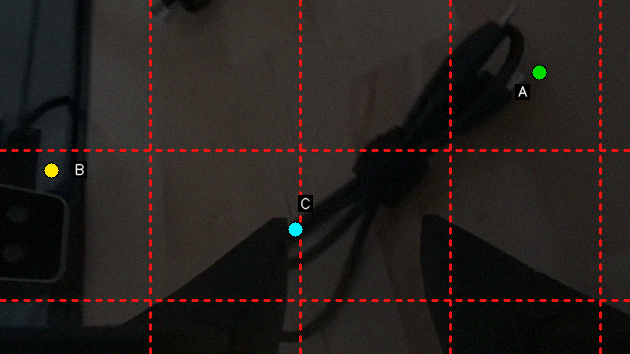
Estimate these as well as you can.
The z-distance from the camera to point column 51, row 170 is 23 cm.
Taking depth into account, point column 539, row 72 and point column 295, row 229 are 9 cm apart.
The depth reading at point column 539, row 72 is 12 cm.
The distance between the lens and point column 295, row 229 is 15 cm.
